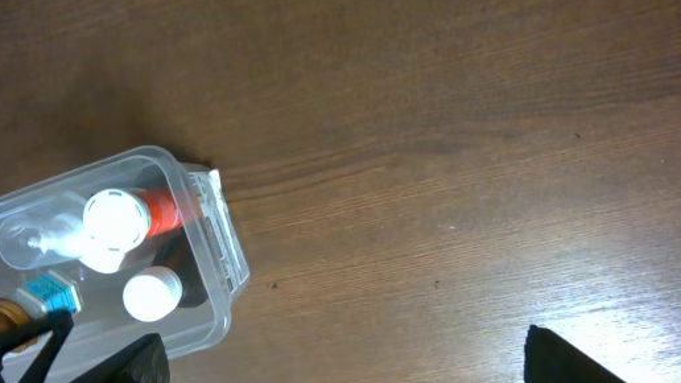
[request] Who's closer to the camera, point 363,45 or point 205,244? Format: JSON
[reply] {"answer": "point 205,244"}
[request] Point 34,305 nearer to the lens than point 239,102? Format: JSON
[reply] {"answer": true}
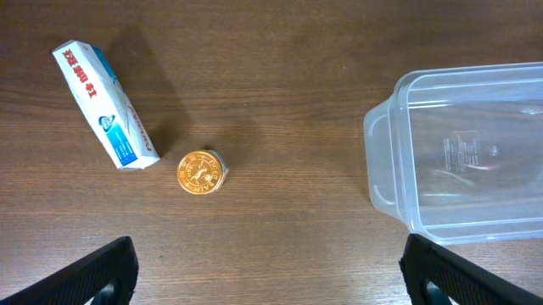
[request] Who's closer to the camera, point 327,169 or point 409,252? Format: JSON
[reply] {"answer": "point 409,252"}
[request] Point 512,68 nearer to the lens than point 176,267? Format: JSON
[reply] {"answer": true}
